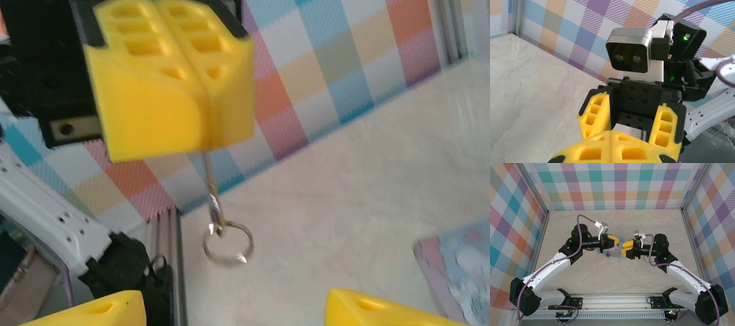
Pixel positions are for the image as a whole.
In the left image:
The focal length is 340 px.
How far is the cartoon-printed tin at (x=471, y=256) in front of your fingers, counting only the gripper's forward direction, in centimeters? Answer in a sentence. The cartoon-printed tin at (x=471, y=256) is 15.6 cm ahead.
In this picture, the cartoon-printed tin at (x=471, y=256) is left of the gripper or right? Tell me briefly. Right, I think.
